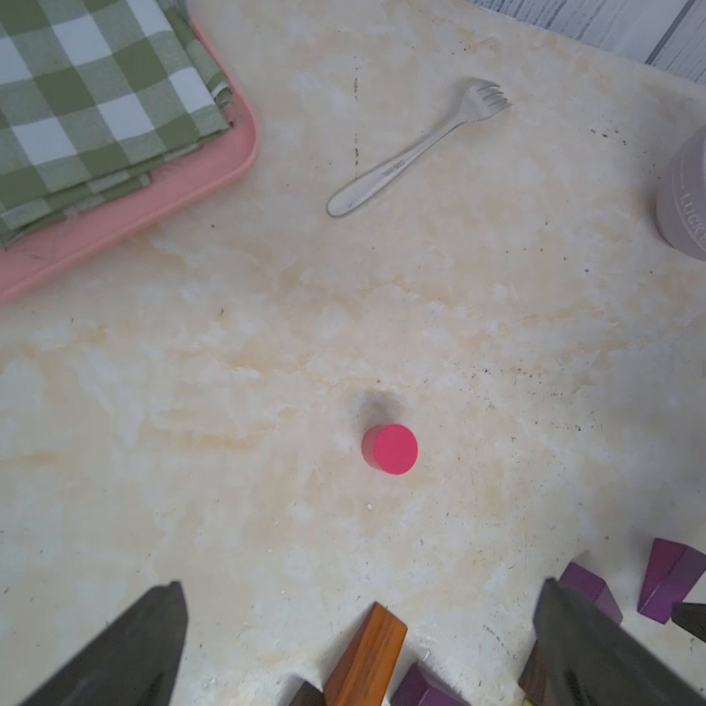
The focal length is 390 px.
Is the gripper horizontally offset to the right of the pink cylinder? (yes/no) no
In the wrist camera image, does the green checked cloth at pixel (29, 104) need to be moved right or left to be at the pink cylinder? right
I need the gripper to get closer to the green checked cloth at pixel (29, 104). In the image, should it go down or up? up
